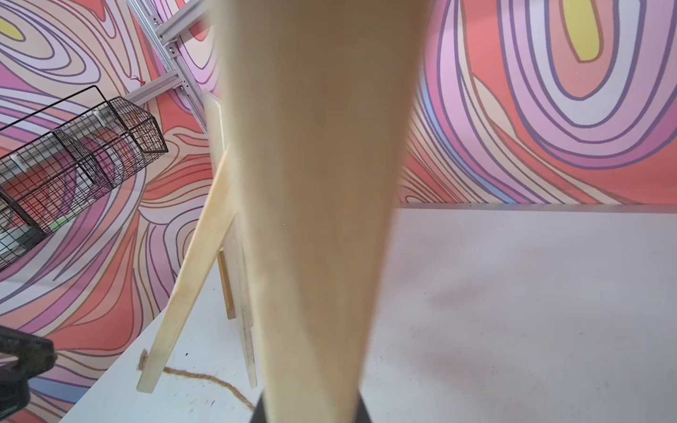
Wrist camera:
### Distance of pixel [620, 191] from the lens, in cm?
Around 46.1 cm

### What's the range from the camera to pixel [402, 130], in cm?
Around 7.4 cm

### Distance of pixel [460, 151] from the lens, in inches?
Around 21.4 in

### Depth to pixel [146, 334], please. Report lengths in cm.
Around 62.9 cm

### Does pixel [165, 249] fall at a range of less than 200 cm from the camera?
Yep

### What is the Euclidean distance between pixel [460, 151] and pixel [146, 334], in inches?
Around 27.0 in

